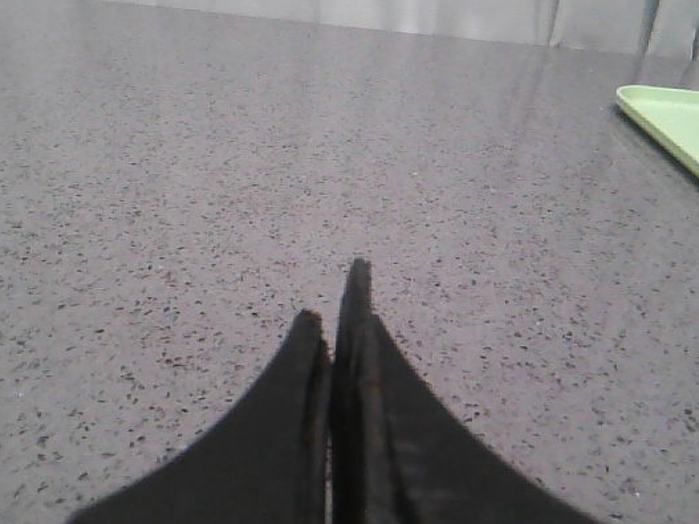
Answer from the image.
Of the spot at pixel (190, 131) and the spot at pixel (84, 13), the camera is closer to the spot at pixel (190, 131).
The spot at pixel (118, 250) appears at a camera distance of 0.274 m.
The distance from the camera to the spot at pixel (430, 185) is 0.361 m.
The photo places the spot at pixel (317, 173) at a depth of 0.360 m.
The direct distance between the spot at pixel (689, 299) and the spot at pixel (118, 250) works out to 0.244 m.
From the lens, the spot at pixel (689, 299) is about 0.285 m away.
